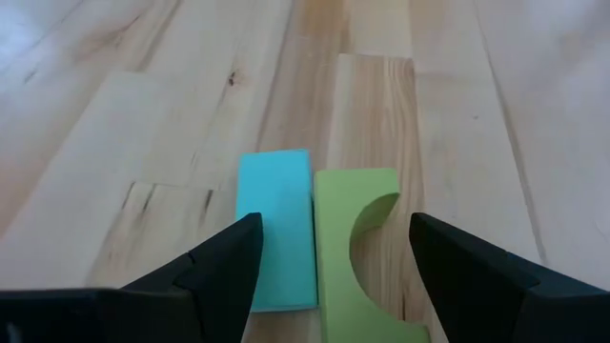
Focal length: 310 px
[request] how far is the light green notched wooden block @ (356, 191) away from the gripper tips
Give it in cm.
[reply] About 1.6 cm.
